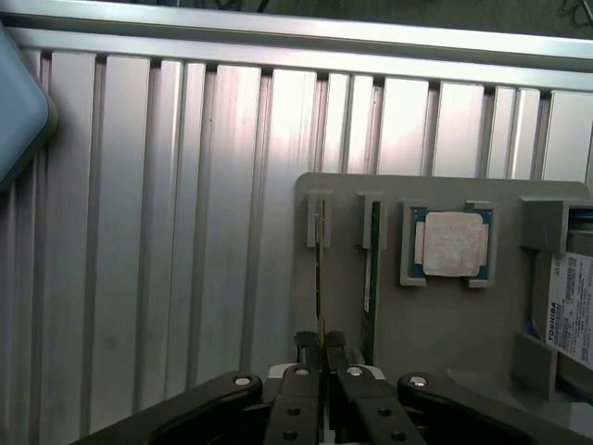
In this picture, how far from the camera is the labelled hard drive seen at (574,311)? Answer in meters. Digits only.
0.210
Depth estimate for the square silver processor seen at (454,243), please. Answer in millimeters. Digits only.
241
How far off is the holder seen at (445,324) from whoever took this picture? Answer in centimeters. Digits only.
25.7
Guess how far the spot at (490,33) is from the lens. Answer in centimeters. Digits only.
25.4
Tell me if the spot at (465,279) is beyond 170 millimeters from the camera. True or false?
true
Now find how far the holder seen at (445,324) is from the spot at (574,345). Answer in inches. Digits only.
2.9
